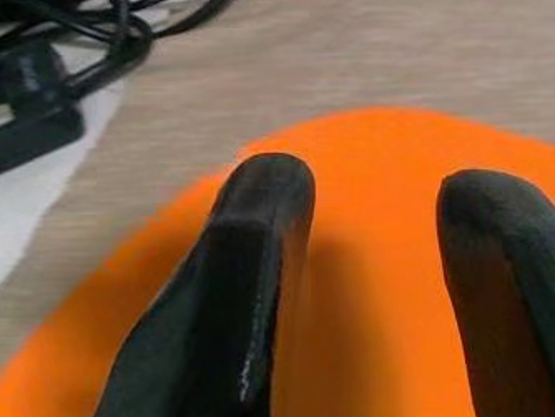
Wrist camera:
Quick one: depth of the point at 396,17? [m] No need to be exact. Answer in JSON.
Answer: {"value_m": 0.33}
So which is further, the point at 467,90 or the point at 152,35? Answer in JSON.
Answer: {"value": "point at 152,35"}
How far into the scene is the point at 383,34, counting from the camera? [m] No need to be exact. Answer in JSON.
Answer: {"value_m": 0.32}
How far is the point at 88,156 to the point at 265,258? [m] No need to be exact. Answer in JSON.
Answer: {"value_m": 0.26}
How much farther than the point at 265,258 is the point at 514,125 from the camera? [m] No need to be exact. Answer in JSON.
Answer: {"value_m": 0.17}
